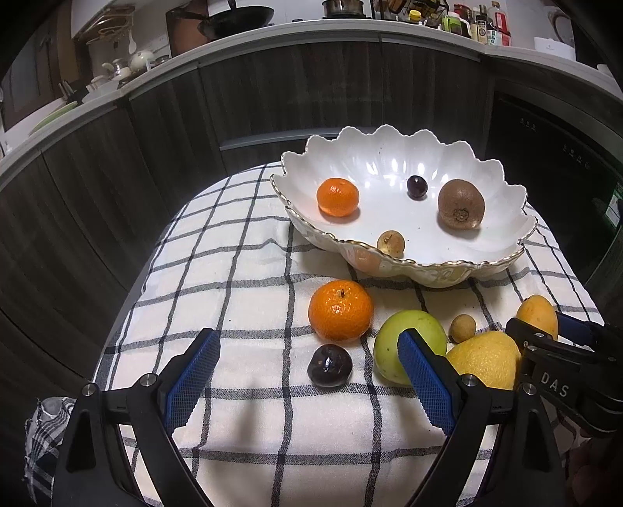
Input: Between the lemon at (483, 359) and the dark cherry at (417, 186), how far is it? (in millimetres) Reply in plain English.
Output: From the dark cherry at (417, 186) to the lemon at (483, 359) it is 230mm.
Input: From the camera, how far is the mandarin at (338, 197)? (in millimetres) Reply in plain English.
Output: The z-distance from the camera to the mandarin at (338, 197) is 243mm.
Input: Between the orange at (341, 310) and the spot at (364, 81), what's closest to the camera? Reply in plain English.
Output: Out of the orange at (341, 310) and the spot at (364, 81), closest to the camera is the orange at (341, 310).
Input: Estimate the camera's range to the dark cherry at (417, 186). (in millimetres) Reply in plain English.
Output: Measured from the camera, the dark cherry at (417, 186) is 268mm away.
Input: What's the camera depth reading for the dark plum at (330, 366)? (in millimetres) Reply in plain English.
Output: Along the camera's viewing axis, the dark plum at (330, 366) is 143mm out.
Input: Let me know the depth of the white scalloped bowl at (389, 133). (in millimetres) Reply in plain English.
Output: The range from the camera to the white scalloped bowl at (389, 133) is 316mm.
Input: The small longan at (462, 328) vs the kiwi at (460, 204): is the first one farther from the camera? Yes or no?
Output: No.
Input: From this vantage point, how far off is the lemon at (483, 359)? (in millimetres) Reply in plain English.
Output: The camera sees the lemon at (483, 359) at a depth of 100mm.
